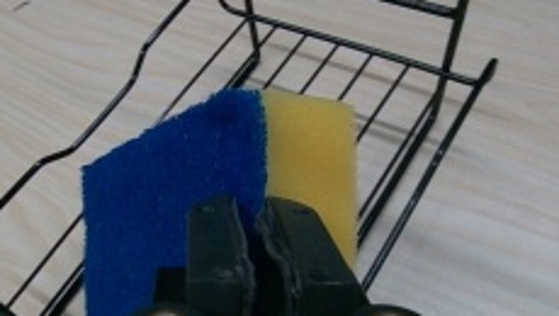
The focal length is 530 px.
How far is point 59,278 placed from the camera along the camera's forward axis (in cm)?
24.7

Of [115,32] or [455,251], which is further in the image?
[115,32]

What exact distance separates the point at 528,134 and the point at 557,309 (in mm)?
85

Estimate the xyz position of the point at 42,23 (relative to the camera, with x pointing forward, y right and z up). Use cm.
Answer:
(37.4, -17.3, 9.9)

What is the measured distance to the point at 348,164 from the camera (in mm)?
133

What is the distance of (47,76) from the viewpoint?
1.114 ft

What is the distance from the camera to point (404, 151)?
0.877 ft

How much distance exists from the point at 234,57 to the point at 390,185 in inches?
4.98

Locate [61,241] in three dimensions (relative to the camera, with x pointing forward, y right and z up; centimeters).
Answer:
(25.2, -11.0, -4.2)

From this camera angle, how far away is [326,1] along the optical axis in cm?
34.0

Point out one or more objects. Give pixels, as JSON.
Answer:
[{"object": "sponge", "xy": [173, 190]}]

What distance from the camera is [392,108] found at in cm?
28.4

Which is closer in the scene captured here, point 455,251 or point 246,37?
point 455,251

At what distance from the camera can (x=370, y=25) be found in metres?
0.322

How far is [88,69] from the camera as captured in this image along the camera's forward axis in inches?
13.27

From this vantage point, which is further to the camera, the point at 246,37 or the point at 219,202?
the point at 246,37

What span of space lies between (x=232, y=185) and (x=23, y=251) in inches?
7.69

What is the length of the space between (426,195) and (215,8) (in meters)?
0.187
